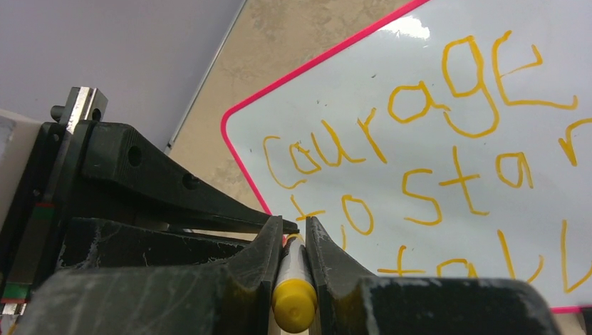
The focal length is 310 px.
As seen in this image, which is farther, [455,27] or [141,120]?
[141,120]

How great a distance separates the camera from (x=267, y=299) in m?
0.068

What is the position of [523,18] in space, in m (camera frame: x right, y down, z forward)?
(0.142, -0.093, 0.191)

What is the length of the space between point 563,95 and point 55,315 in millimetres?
266

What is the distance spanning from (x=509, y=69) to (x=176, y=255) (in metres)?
0.231

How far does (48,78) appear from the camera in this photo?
1.670 ft

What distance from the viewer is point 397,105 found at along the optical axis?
24.1 centimetres

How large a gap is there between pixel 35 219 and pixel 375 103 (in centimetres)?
22.0

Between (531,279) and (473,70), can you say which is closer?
(473,70)

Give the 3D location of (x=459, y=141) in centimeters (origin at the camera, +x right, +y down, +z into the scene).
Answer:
(12.4, -2.0, 23.3)

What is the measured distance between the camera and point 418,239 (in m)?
0.279

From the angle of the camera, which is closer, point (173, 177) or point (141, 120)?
point (173, 177)

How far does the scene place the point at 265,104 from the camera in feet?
0.937

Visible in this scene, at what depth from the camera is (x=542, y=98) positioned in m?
0.203

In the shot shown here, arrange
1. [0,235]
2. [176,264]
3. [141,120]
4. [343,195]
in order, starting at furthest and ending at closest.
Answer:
[141,120]
[343,195]
[176,264]
[0,235]

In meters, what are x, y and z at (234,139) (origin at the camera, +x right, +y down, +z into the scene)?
(-0.063, -0.028, 0.315)

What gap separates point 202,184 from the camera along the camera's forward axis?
148 mm

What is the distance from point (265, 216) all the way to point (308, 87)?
0.134 meters

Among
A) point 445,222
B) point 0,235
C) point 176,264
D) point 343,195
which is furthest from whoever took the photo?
point 343,195

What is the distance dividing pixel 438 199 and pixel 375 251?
0.082m

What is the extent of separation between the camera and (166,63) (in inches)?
24.64

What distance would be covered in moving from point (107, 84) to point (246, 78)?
0.259m

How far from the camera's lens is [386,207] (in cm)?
27.9
